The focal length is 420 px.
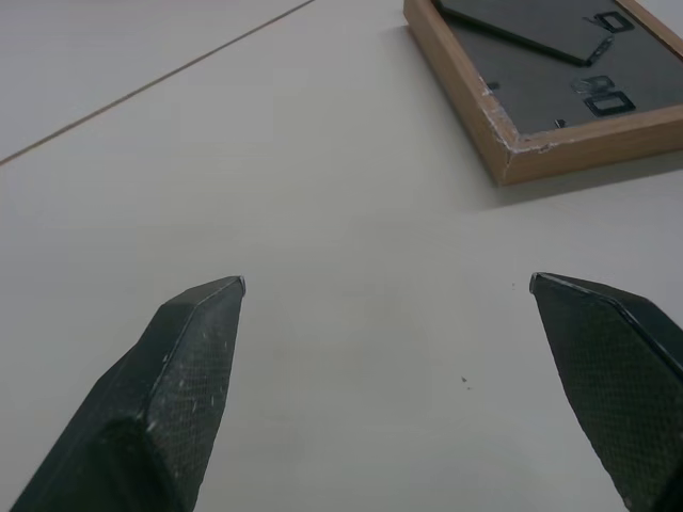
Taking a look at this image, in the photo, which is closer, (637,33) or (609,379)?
(609,379)

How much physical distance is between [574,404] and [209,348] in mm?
74

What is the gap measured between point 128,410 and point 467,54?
23.7 centimetres

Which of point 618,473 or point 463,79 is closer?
point 618,473

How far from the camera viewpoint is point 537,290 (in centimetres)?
10.0

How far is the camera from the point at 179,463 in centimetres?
6.2

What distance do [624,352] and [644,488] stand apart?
0.068 ft

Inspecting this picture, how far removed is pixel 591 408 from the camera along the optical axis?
77 mm

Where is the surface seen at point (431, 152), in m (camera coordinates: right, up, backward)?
(0.045, 0.053, -0.210)

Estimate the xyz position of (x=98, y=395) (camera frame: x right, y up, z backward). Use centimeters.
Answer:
(-3.4, -1.9, -5.8)

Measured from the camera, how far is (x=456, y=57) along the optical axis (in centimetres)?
22.0

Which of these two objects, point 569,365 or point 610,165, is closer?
point 569,365

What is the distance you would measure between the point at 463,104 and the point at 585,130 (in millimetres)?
58

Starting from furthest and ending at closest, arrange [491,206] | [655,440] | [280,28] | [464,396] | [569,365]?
[280,28] → [491,206] → [464,396] → [569,365] → [655,440]

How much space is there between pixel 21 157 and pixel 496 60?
0.827 ft

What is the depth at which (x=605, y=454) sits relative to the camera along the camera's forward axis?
0.073m

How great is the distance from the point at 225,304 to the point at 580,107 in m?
0.198

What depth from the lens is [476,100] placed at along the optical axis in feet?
0.653

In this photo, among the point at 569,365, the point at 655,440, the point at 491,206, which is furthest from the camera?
the point at 491,206

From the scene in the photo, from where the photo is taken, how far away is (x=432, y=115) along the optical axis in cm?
22.6

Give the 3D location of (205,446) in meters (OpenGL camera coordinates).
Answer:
(-0.023, -0.033, -0.072)

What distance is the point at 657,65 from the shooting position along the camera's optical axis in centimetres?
22.0

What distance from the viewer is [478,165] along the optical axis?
20.3 centimetres
